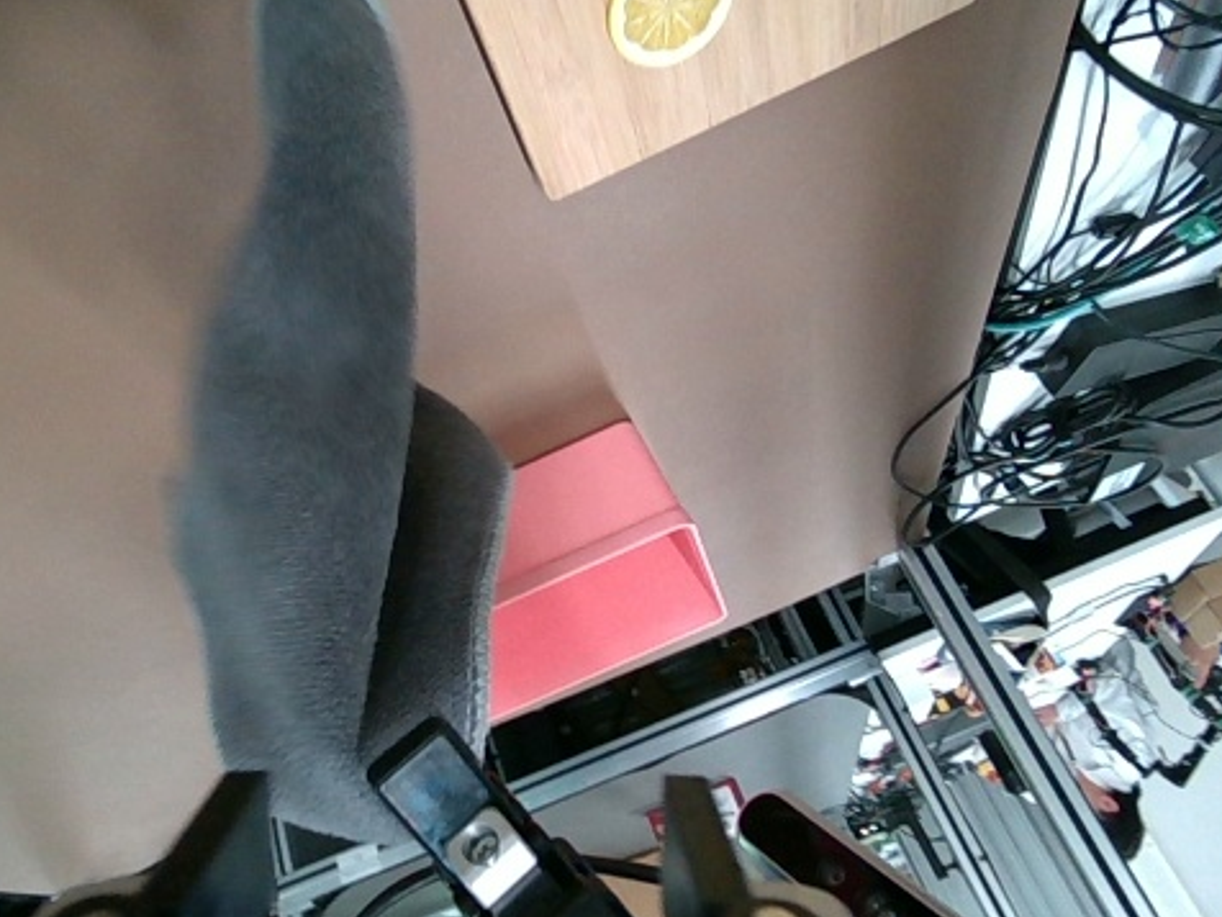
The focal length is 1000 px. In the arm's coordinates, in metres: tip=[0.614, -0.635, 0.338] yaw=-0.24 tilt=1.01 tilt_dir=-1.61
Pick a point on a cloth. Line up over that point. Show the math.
Cloth: at (342, 497)
Going straight down, the gripper lands: above the picture
Gap right in the picture ≈ -0.009 m
Gap up in the picture ≈ -0.067 m
Picture right, in the arm's axes = (cos(yaw), sin(yaw)) = (cos(-0.24), sin(-0.24)) = (0.971, -0.238)
Picture up, in the arm's axes = (-sin(yaw), cos(yaw)) = (0.238, 0.971)
Move = gap right × picture right + gap up × picture up = -0.009 × (0.971, -0.238) + (-0.067) × (0.238, 0.971) = (-0.025, -0.063) m
Target = tip + move = (0.614, -0.635) + (-0.025, -0.063) = (0.589, -0.698) m
Distance to move = √((-0.025)² + (-0.063)²) = 0.068 m
Lined up before the move (within 0.02 m)? 0.068 ≥ 0.02, so no
